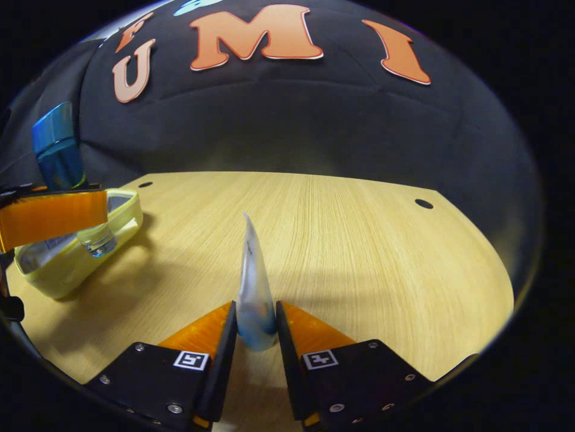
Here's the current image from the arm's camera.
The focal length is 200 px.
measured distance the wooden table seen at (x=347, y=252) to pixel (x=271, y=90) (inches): 18
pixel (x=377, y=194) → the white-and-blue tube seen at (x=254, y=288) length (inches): 17
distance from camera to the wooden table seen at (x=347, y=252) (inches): 10
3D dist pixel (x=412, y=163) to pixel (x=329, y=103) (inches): 12
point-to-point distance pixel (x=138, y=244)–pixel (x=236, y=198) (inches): 9
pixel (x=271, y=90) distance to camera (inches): 15
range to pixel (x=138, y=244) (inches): 10
